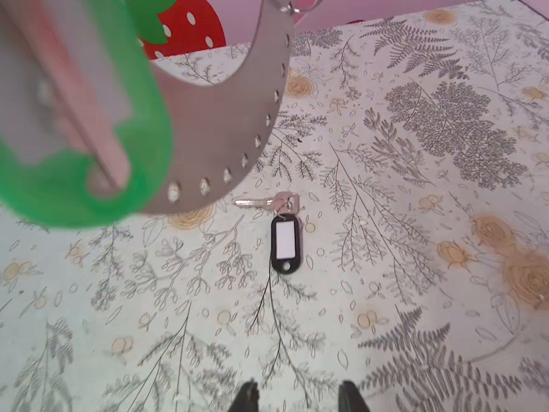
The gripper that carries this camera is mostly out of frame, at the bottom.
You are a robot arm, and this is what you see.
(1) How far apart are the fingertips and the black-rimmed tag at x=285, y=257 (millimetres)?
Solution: 139 millimetres.
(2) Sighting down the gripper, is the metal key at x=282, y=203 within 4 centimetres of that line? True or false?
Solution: true
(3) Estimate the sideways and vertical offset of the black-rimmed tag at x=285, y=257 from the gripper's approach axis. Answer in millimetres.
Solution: Left 6 millimetres, down 37 millimetres.
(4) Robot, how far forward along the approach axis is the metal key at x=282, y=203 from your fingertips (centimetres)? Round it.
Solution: 18 centimetres.
